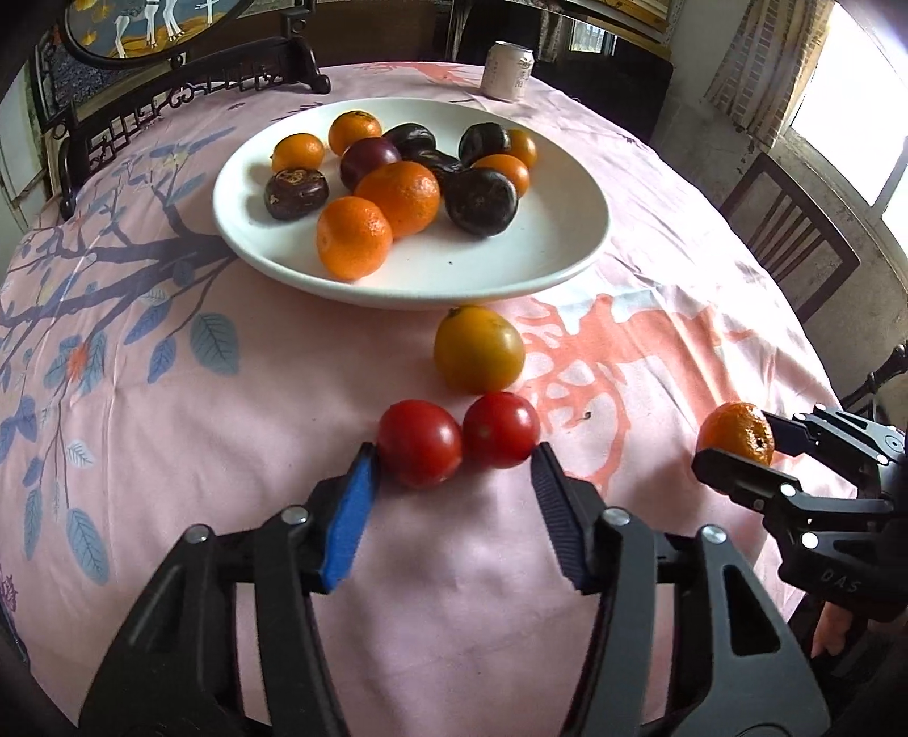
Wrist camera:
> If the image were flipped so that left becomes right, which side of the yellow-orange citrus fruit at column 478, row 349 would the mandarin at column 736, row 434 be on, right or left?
left
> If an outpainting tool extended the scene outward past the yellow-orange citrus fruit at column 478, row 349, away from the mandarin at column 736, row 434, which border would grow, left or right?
left
